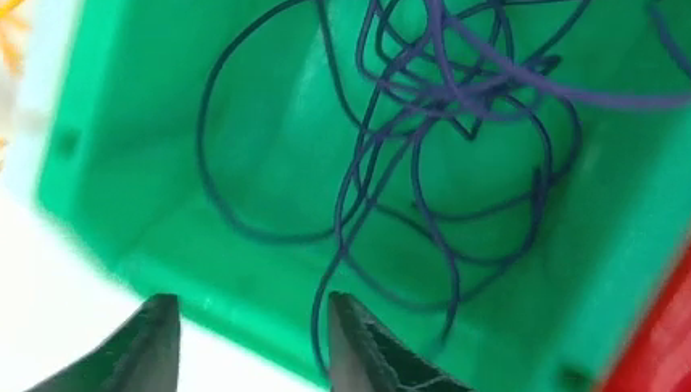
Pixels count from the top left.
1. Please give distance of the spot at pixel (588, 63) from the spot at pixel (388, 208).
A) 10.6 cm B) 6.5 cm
B
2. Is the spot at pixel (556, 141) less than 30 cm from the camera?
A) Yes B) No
A
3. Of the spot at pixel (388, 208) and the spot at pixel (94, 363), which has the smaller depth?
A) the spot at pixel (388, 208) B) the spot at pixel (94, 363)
B
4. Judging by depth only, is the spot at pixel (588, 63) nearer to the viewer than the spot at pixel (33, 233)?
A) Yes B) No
A
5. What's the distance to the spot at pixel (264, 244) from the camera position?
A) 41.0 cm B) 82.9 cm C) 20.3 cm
C
